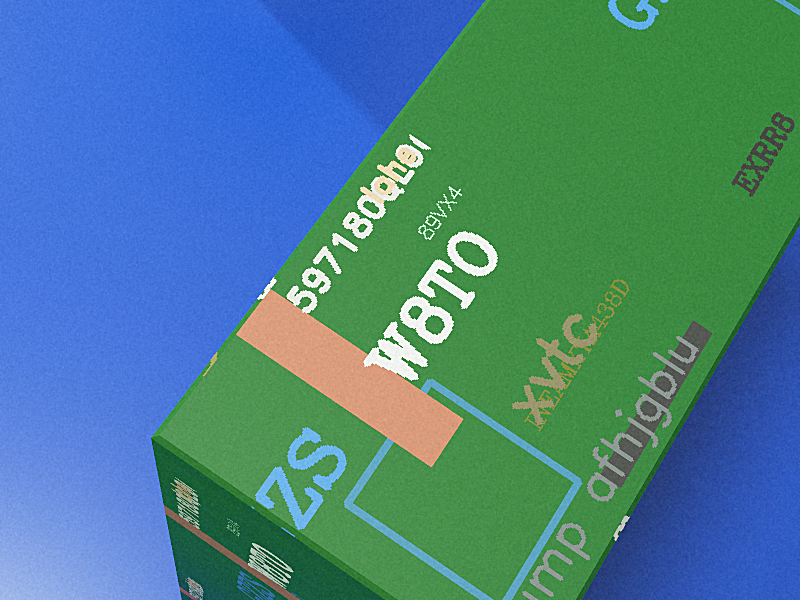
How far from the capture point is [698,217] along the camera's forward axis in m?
0.19

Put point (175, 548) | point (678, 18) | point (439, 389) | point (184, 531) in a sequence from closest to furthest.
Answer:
point (439, 389), point (678, 18), point (184, 531), point (175, 548)

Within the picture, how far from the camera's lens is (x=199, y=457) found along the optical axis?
168mm

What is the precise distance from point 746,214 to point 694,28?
0.106 ft

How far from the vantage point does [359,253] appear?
18.1cm

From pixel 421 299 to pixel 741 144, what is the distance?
0.187ft

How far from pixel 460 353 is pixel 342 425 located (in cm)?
2.0

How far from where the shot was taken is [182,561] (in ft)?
0.87

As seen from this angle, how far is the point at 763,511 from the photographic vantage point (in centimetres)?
39.9

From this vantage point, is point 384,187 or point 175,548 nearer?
point 384,187

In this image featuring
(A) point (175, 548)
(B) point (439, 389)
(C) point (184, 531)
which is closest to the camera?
(B) point (439, 389)

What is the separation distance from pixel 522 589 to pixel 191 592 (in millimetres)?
159

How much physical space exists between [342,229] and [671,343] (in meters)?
0.05

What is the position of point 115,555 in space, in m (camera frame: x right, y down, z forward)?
(-0.082, 0.074, 0.368)

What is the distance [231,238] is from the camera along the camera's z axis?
0.41 meters

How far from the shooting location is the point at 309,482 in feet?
0.55

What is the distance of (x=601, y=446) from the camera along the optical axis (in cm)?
17.6

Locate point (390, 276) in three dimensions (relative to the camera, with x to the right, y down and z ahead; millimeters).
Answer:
(-1, -3, 180)

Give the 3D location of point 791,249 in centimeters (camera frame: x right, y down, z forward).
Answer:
(13.3, -1.7, 43.2)

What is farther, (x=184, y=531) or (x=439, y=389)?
(x=184, y=531)

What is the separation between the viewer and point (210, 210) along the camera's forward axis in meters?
0.41

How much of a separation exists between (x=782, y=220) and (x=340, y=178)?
240 mm

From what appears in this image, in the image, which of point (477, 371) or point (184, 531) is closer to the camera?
point (477, 371)
